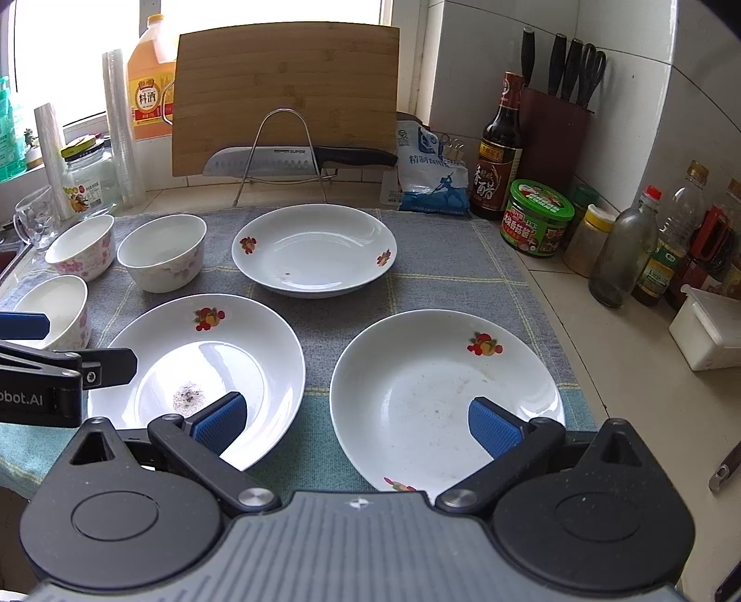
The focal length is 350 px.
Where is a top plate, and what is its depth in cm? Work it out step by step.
Position in the image: (317, 251)
Opposite edges: (232, 251), (396, 251)
Size in pixels = 396 - 232 = 164 px
Actual size: about 17.7 cm
Depth = focal length * actual size / size in pixels = 350 * 17.7 / 164 = 37.8 cm
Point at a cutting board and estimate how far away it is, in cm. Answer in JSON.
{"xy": [333, 72], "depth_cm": 42.1}
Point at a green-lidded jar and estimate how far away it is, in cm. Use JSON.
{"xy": [538, 214], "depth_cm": 40.0}
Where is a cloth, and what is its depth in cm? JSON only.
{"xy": [451, 262], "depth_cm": 41.2}
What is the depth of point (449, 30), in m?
0.39
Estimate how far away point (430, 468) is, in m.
0.22
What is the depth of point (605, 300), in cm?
37.3
